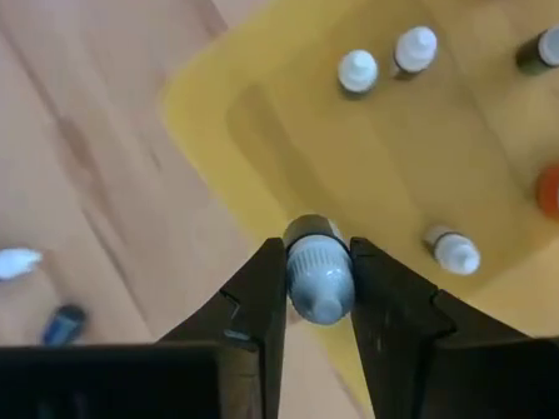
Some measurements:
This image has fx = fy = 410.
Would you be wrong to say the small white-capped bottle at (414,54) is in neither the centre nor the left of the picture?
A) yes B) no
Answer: B)
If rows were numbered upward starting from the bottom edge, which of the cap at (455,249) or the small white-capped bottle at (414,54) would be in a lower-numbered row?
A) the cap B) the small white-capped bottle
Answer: A)
